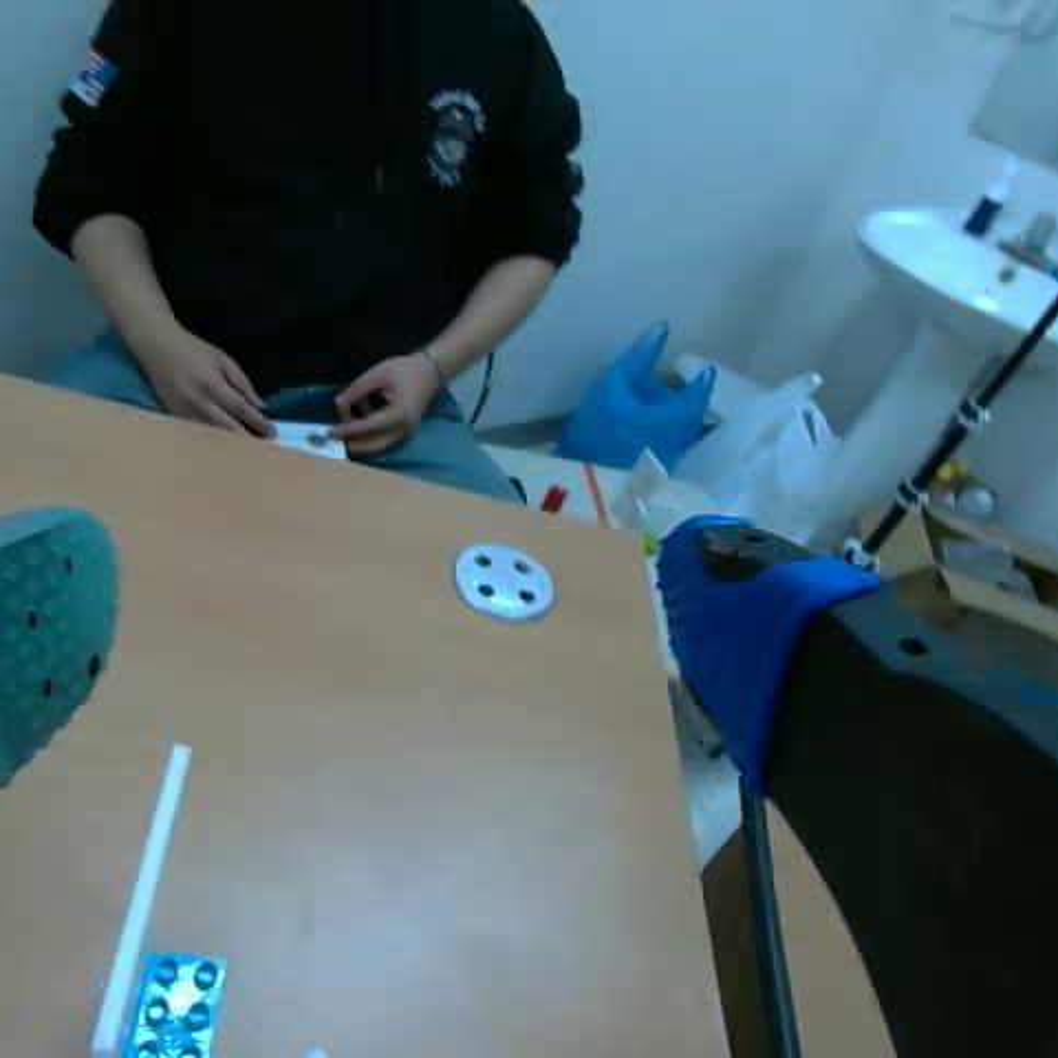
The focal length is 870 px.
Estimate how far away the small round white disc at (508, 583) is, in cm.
61.7
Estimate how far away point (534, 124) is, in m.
0.944
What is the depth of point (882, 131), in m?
2.035
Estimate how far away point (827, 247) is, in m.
2.202
